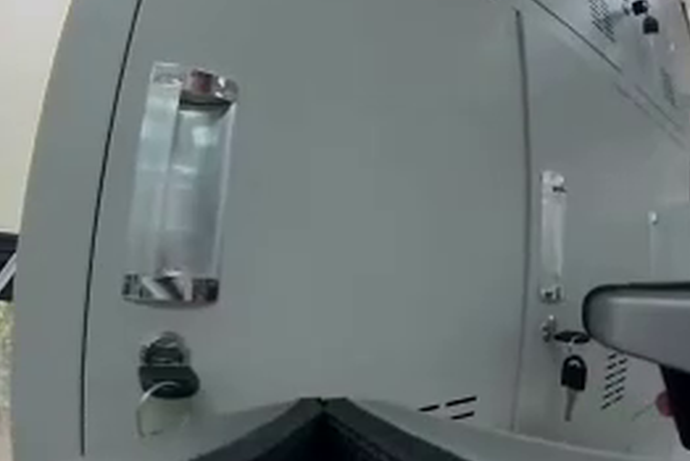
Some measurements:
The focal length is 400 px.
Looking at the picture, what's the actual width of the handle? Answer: That'd be about 4.0 cm.
